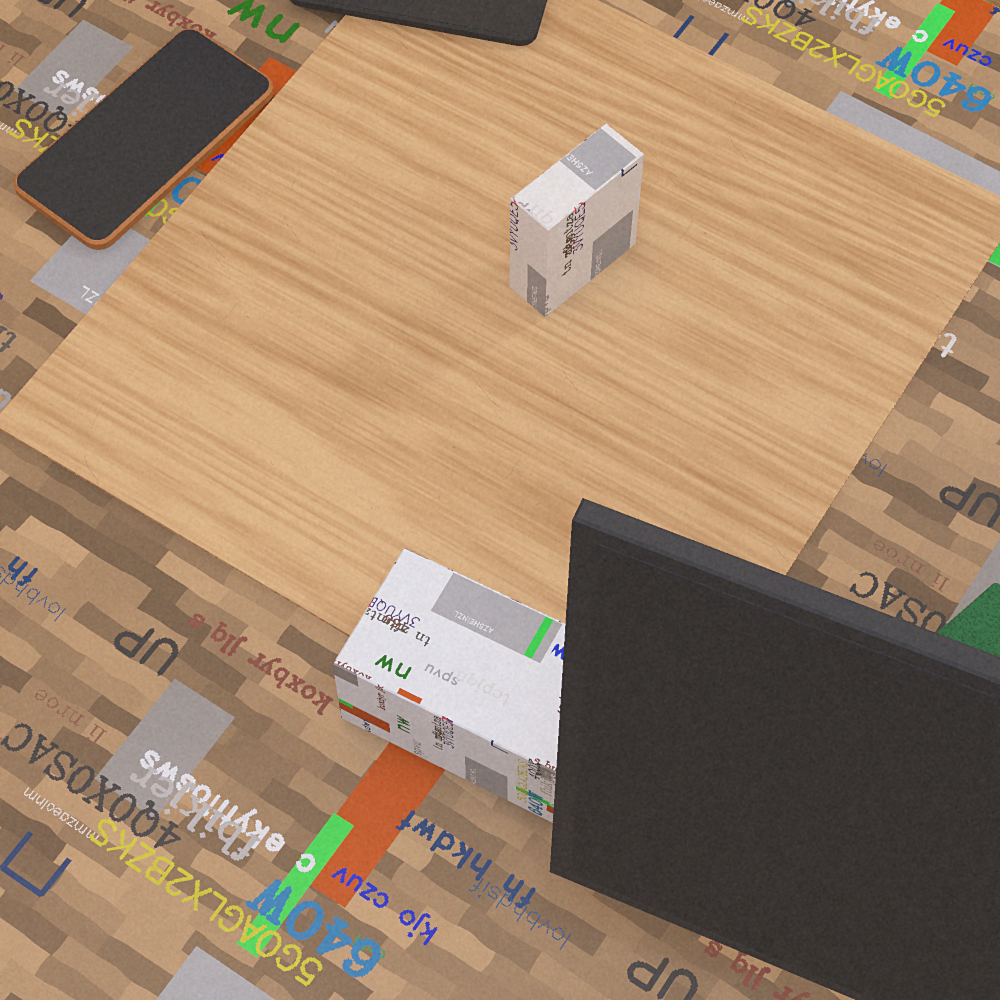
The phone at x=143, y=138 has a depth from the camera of 1.247 metres.
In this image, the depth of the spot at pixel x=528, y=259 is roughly 1.165 metres.
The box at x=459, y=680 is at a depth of 1.024 metres.
